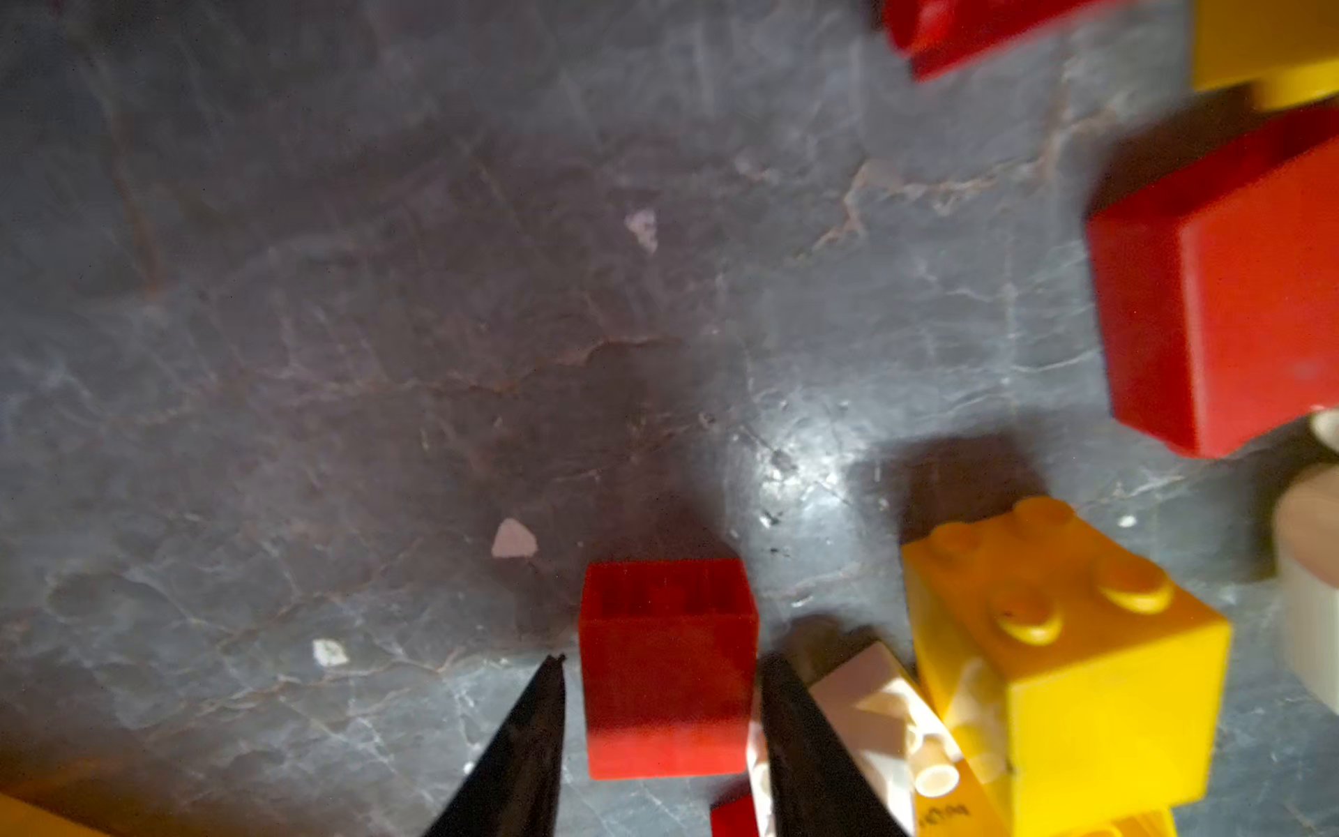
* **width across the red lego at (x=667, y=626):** 31 millimetres.
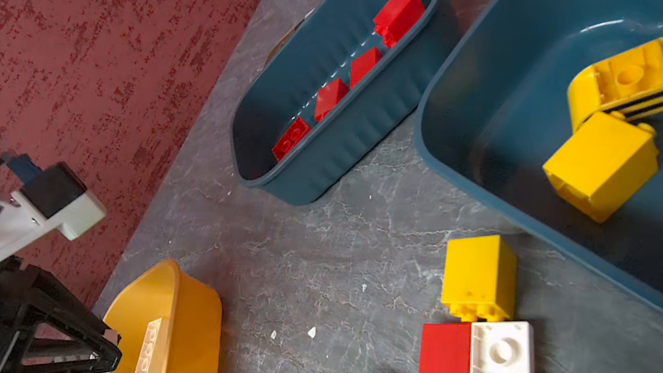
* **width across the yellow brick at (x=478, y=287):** 41 millimetres.
